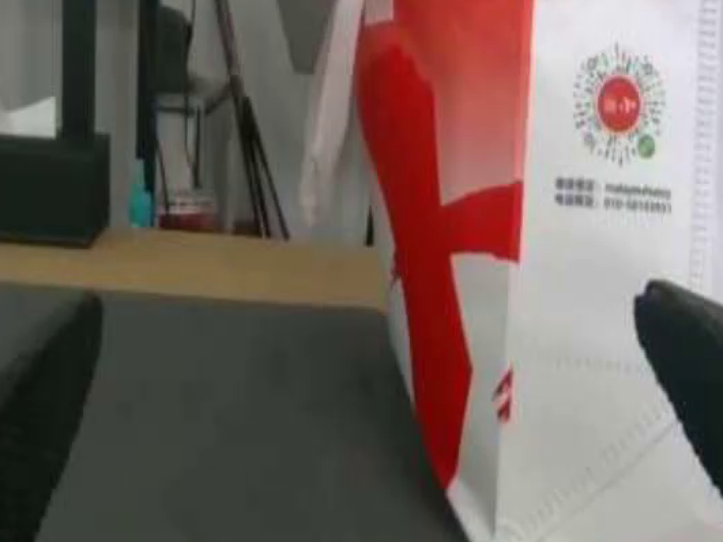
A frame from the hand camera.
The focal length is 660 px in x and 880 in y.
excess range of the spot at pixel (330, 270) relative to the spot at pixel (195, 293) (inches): 5.3
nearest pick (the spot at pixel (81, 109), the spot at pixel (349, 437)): spot at pixel (349, 437)
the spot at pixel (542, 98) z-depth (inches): 13.3
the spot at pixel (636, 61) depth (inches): 13.2
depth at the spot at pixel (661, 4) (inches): 13.2
